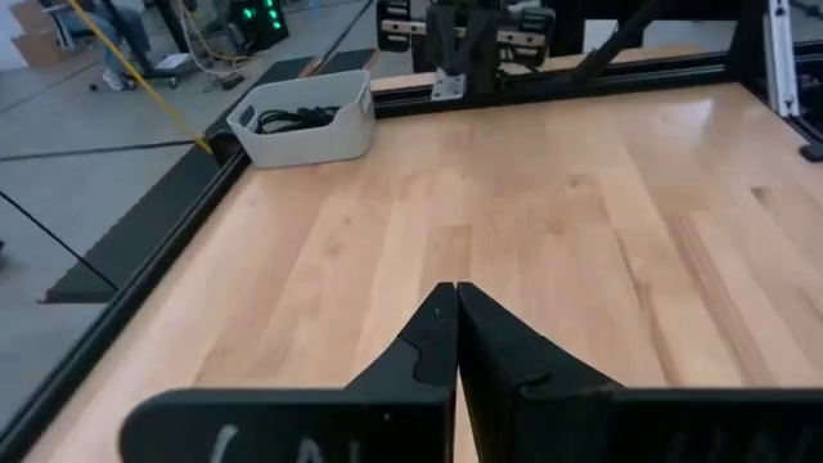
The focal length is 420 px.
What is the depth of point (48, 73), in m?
4.697
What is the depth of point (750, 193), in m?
0.414
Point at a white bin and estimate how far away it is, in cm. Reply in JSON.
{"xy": [336, 142], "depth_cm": 57.9}
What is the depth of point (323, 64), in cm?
352.5
